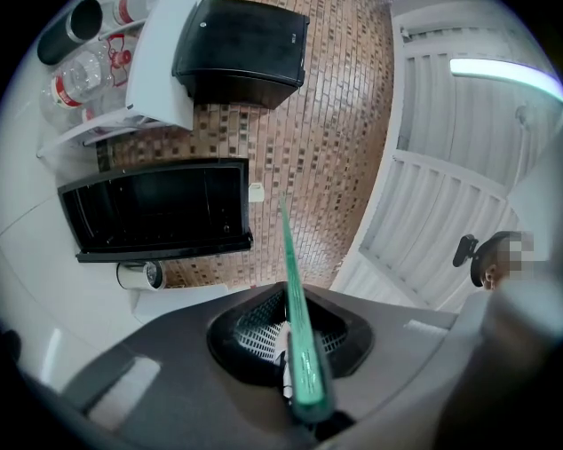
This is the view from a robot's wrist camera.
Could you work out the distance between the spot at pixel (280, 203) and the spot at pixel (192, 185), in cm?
64.2
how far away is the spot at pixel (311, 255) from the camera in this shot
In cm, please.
149.6
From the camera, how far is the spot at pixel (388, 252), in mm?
1576
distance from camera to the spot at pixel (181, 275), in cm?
106.4
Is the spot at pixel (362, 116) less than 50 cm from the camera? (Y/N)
N
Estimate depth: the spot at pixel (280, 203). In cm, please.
102.9
